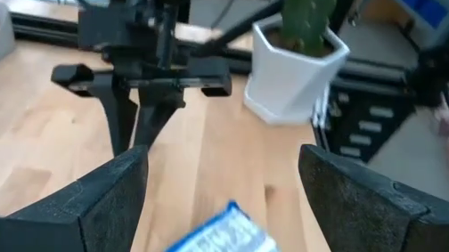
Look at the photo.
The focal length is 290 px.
How much reach is still needed along the approach axis to get level with the blue-white packet at (215, 238)?
(A) 105.2 cm
(B) 54.6 cm
(C) 28.3 cm
(D) 14.7 cm
D

